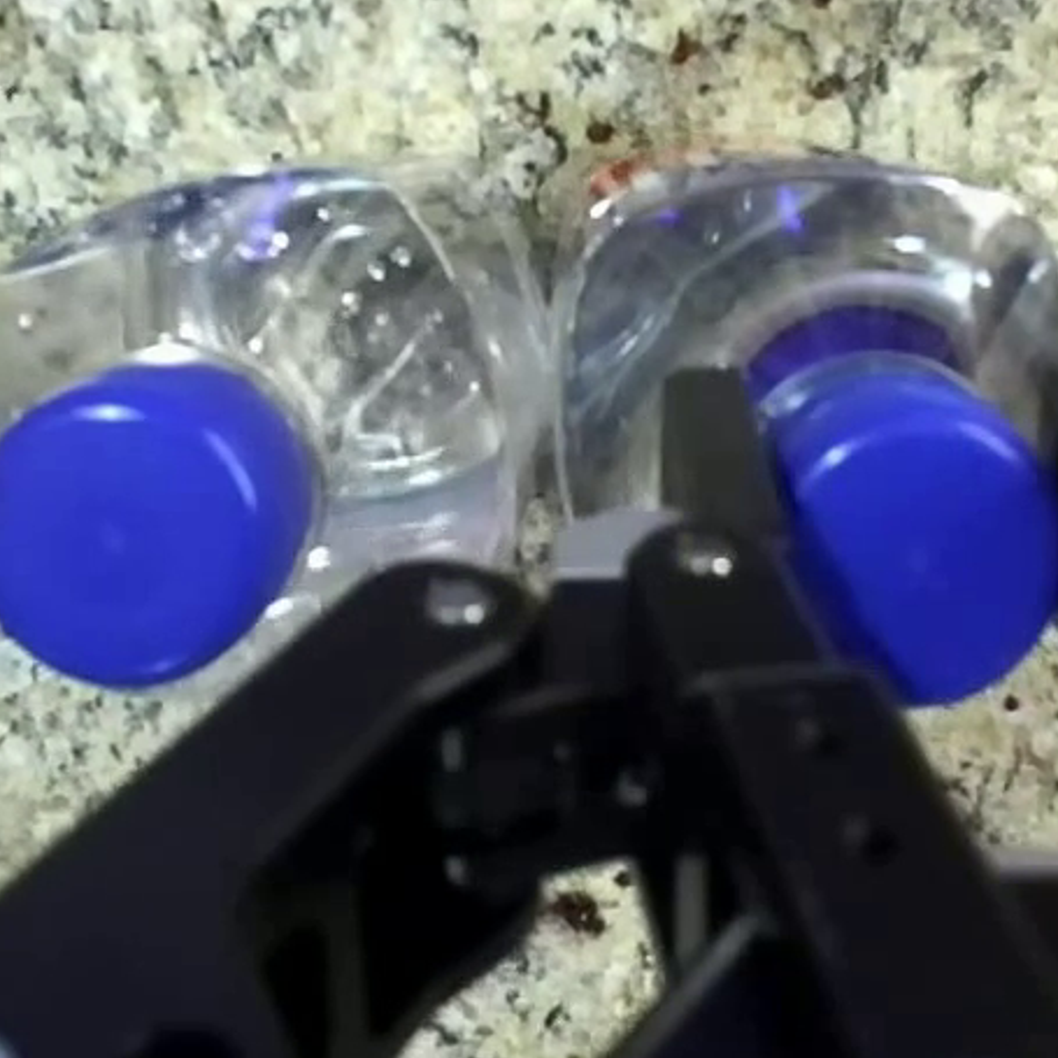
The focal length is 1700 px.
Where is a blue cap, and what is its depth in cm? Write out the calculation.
Location: (140, 496)
Endpoints: (59, 393), (227, 645)
Size in the image = √((227 − 59)² + (645 − 393)²) = 303 px
Physical size ≈ 2.8 cm
Distance from the camera = focal length × physical size ÷ size in the image = 1700 × 2.8 ÷ 303 = 15.7 cm
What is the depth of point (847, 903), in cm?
8.3
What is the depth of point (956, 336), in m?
0.186
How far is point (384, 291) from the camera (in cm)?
20.3
